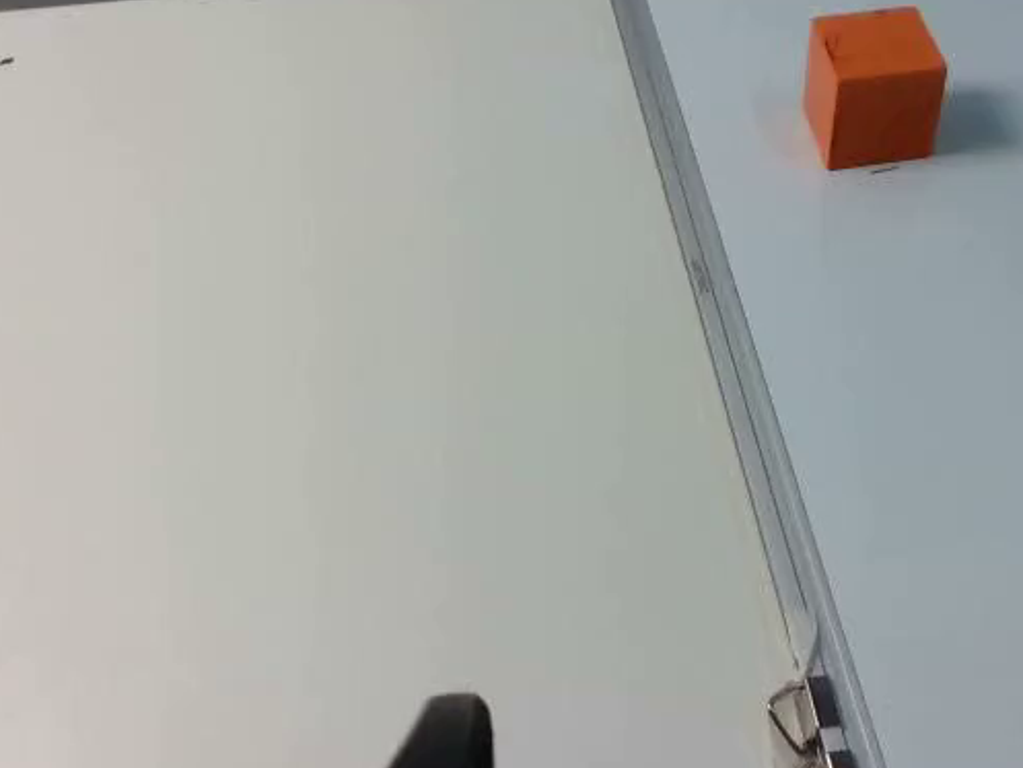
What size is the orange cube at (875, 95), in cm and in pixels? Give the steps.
Real span ≈ 7.1 cm
Opposite edges: (866, 10), (883, 164)
Span in the image = √((883 − 866)² + (164 − 10)²) = 155 px
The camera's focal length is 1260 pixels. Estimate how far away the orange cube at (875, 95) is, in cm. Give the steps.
Distance = focal length × real span / span in the image = 1260 × 7.1 / 155 = 57.7 cm
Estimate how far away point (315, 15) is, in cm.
72.5
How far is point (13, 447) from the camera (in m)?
0.520
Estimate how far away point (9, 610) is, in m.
0.467
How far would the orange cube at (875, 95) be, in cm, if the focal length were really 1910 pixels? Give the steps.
Distance = focal length × real span / span in the image = 1910 × 7.1 / 155 = 87.5 cm
